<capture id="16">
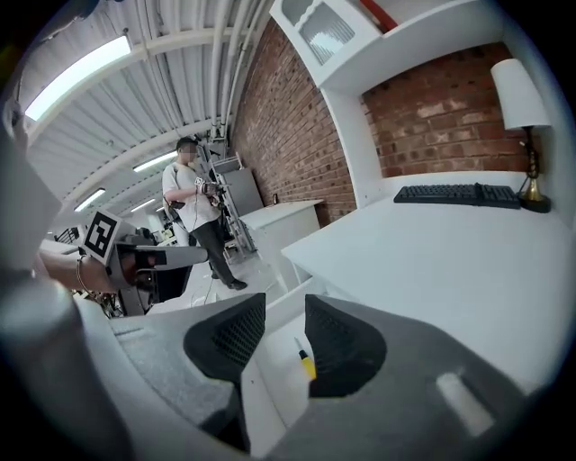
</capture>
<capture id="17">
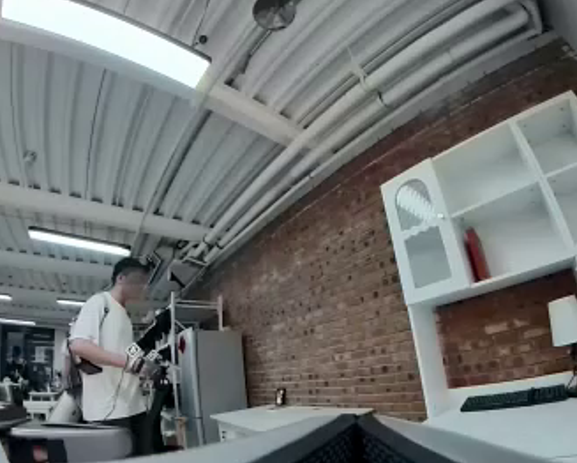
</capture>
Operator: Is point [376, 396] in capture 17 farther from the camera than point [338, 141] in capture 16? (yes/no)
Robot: Yes
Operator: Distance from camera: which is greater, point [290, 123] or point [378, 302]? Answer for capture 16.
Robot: point [290, 123]
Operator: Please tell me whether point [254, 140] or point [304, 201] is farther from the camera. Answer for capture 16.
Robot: point [254, 140]
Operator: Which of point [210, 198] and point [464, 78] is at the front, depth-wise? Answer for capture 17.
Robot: point [464, 78]
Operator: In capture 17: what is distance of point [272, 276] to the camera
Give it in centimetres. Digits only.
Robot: 258.7
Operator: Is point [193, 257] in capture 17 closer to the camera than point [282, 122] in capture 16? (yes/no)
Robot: No
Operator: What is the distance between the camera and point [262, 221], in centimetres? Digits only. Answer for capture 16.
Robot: 104.2
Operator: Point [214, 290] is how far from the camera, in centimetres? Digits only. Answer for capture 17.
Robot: 370.0
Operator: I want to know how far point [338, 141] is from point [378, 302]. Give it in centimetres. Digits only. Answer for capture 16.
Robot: 91.7
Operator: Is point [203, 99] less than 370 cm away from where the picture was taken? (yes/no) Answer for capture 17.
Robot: Yes
